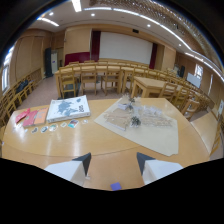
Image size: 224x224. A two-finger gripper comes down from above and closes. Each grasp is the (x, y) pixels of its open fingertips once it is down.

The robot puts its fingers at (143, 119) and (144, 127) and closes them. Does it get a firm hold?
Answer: No

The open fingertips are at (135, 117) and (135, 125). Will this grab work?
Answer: Yes

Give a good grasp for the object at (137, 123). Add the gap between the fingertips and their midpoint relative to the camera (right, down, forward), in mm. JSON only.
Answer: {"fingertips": [[129, 122], [141, 121]], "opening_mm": 71, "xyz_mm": [126, 50, 454]}

